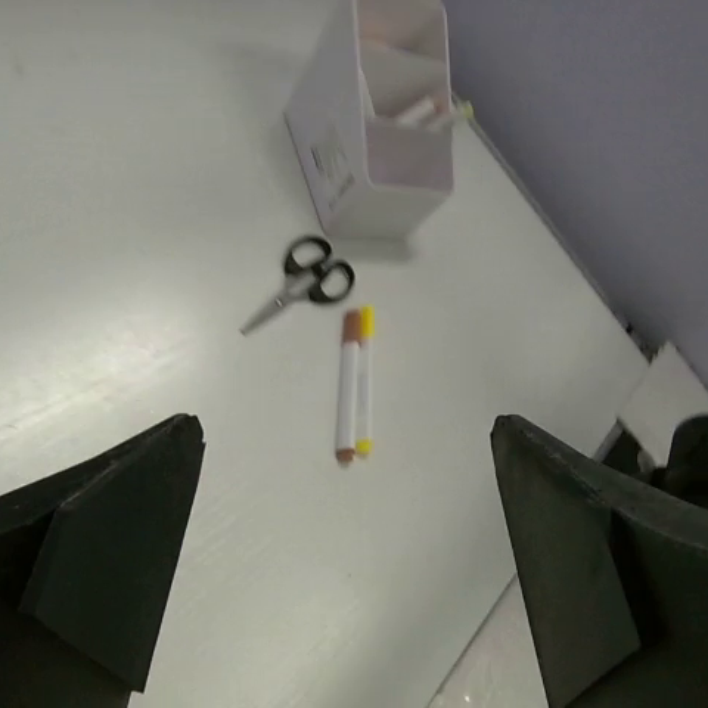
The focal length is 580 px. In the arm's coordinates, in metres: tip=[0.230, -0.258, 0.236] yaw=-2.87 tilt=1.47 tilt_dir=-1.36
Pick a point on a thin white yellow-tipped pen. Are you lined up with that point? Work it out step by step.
Thin white yellow-tipped pen: pixel (368, 316)
Going straight down, the gripper lands at: (147, 583)
Error right in the picture ≈ 0.130 m
Error up in the picture ≈ 0.217 m
Picture right, in the arm's axes = (cos(yaw), sin(yaw)) = (cos(-2.87), sin(-2.87)) = (-0.963, -0.268)
Picture up, in the arm's axes = (-sin(yaw), cos(yaw)) = (0.268, -0.963)
Move = error right × picture right + error up × picture up = 0.130 × (-0.963, -0.268) + 0.217 × (0.268, -0.963) = (-0.067, -0.244) m
Target = tip + move = (0.230, -0.258) + (-0.067, -0.244) = (0.163, -0.502) m
Length of the move = √((-0.067)² + (-0.244)²) = 0.253 m
Lined up (within 0.02 m)? 0.253 ≥ 0.02, so no
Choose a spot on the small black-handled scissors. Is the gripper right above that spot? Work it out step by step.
Small black-handled scissors: pixel (311, 273)
Going straight down, the gripper lands at: (147, 583)
Error right in the picture ≈ 0.079 m
Error up in the picture ≈ 0.243 m
Picture right, in the arm's axes = (cos(yaw), sin(yaw)) = (cos(-2.87), sin(-2.87)) = (-0.963, -0.268)
Picture up, in the arm's axes = (-sin(yaw), cos(yaw)) = (0.268, -0.963)
Move = error right × picture right + error up × picture up = 0.079 × (-0.963, -0.268) + 0.243 × (0.268, -0.963) = (-0.011, -0.255) m
Target = tip + move = (0.230, -0.258) + (-0.011, -0.255) = (0.219, -0.513) m
Length of the move = √((-0.011)² + (-0.255)²) = 0.255 m
Lined up (within 0.02 m)? 0.255 ≥ 0.02, so no
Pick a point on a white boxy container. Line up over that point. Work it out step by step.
White boxy container: pixel (400, 65)
Going straight down, the gripper lands at: (147, 583)
Error right in the picture ≈ 0.096 m
Error up in the picture ≈ 0.384 m
Picture right, in the arm's axes = (cos(yaw), sin(yaw)) = (cos(-2.87), sin(-2.87)) = (-0.963, -0.268)
Picture up, in the arm's axes = (-sin(yaw), cos(yaw)) = (0.268, -0.963)
Move = error right × picture right + error up × picture up = 0.096 × (-0.963, -0.268) + 0.384 × (0.268, -0.963) = (0.010, -0.396) m
Target = tip + move = (0.230, -0.258) + (0.010, -0.396) = (0.240, -0.654) m
Length of the move = √(0.010² + (-0.396)²) = 0.396 m
Lined up before moving (within 0.02 m)? 0.396 ≥ 0.02, so no
